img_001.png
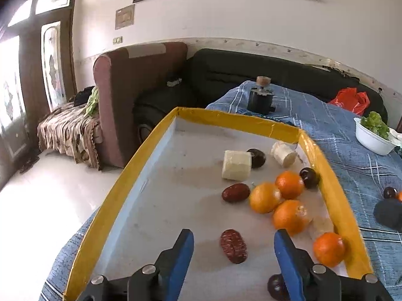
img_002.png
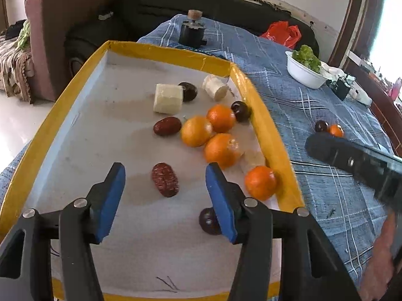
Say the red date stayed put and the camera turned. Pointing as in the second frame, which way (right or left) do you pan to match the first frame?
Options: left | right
left
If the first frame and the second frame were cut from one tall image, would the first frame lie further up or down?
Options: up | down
up
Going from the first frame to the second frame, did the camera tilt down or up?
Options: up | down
down
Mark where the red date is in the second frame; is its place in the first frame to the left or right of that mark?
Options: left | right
right
